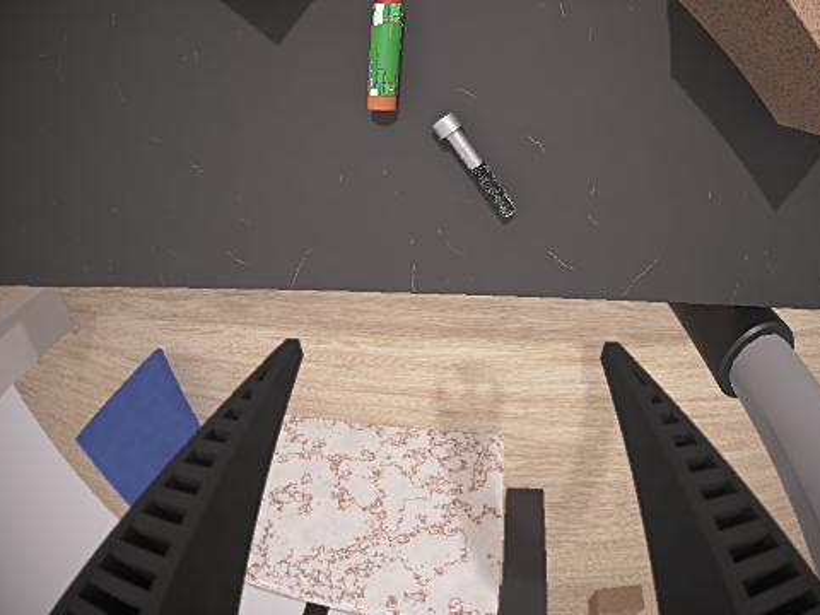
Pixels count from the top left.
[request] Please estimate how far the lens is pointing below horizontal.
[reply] 57°
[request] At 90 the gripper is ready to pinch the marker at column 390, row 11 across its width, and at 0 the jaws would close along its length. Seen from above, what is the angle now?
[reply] 85°
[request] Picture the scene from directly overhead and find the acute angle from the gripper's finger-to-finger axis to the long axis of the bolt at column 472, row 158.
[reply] 54°
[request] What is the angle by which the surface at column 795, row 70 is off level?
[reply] 90°
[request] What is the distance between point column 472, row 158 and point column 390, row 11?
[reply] 4.3 inches
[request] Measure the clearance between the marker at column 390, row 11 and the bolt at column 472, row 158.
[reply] 1.0 inches
